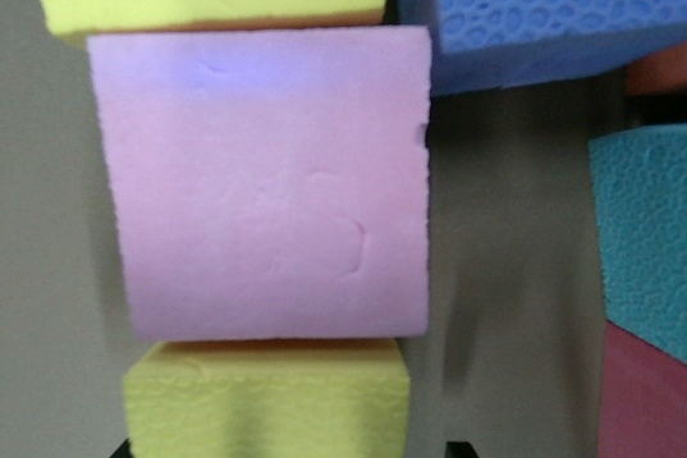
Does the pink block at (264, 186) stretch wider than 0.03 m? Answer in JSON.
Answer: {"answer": true}
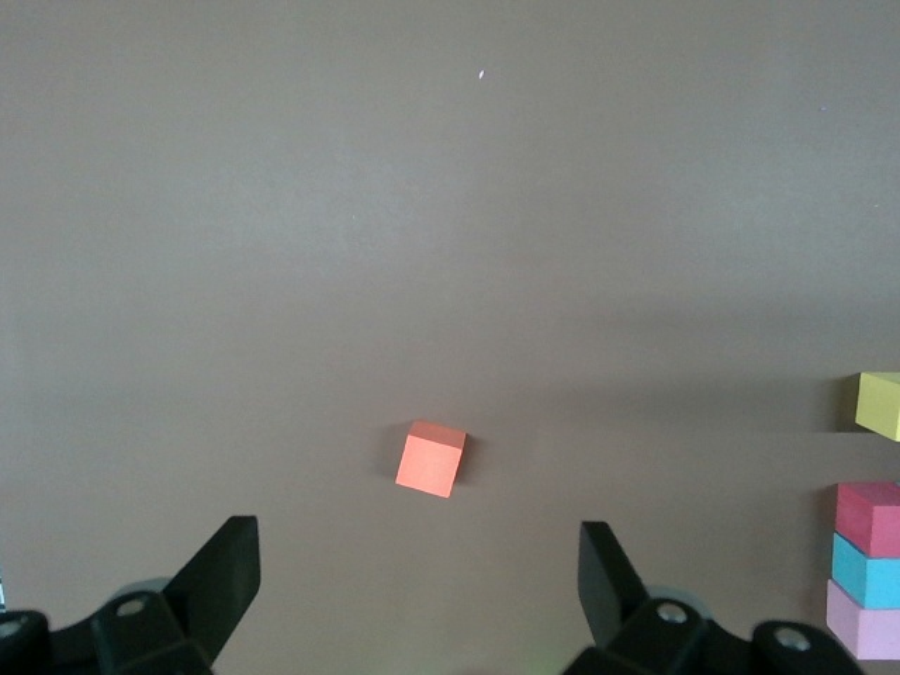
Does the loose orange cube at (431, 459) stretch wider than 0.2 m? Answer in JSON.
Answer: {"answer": false}
